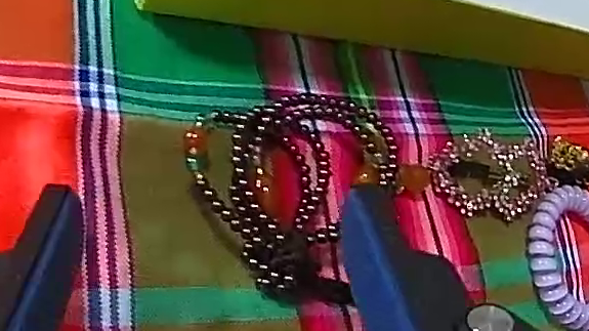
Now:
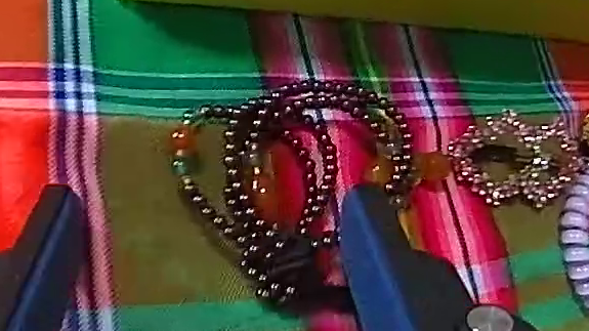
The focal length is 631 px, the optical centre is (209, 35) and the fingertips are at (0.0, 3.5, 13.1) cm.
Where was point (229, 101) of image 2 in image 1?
[236, 108]
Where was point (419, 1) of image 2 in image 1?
[409, 28]
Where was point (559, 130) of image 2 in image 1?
[529, 151]
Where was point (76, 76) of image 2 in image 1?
[99, 77]
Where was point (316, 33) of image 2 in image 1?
[312, 51]
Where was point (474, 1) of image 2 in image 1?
[459, 31]
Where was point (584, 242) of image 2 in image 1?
[549, 253]
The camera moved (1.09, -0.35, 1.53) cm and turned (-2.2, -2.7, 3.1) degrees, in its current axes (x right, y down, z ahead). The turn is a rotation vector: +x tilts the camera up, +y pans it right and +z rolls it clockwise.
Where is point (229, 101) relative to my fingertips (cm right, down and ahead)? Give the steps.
Match in image 1: (236, 108)
Lens distortion: small
With the camera's turn undone = (236, 108) rotated by (2.2, 2.7, -3.1) degrees = (269, 81)
Parallax in x = 269 − 229 = 40 px
Pixels from centre = 269 − 209 = 60 px
Depth = (focal length × move right − pixels from centre × move ahead) ÷ parallax = (631 × 1.09 − 60 × 1.53) ÷ 40 = (687.79 − 91.8) ÷ 40 = 595.99 ÷ 40 = 14.9 cm
Right of the camera = (x − centre x) × depth ÷ focal length = (229 − 209) × 14.9 ÷ 631 = 0.5 cm
Down from the camera = (y − centre y) × depth ÷ focal length = (101 − 35) × 14.9 ÷ 631 = 1.6 cm
From the fingertips = (right, down, depth) − fingertips = (0.5, 1.6, 14.9) − (0.0, 3.5, 13.1) = (0.5, -1.9, 1.8) cm
Is that point where the fingertips would close? no
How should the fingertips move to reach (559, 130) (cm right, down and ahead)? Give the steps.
Match in image 1: (529, 151)
Lens distortion: large, but it has little effect on this depth
With the camera's turn undone = (529, 151) rotated by (2.2, 2.7, -3.1) degrees = (571, 110)
Parallax in y = 110 − 130 = -20 px
Pixels from centre = 110 − 35 = 75 px
Depth = (focal length × move down − pixels from centre × move ahead) ÷ parallax = (631 × (-0.35) − 75 × 1.53) ÷ (-20) = (-220.85 − 114.75) ÷ (-20) = -335.6 ÷ (-20) = 16.8 cm
Right of the camera ≈ 10.6 cm
Down from the camera ≈ 2.9 cm
From the fingertips = (right, down, depth) − fingertips = (10.6, 2.9, 16.8) − (0.0, 3.5, 13.1) = (10.6, -0.6, 3.7) cm
Is that point where the fingertips would close? no
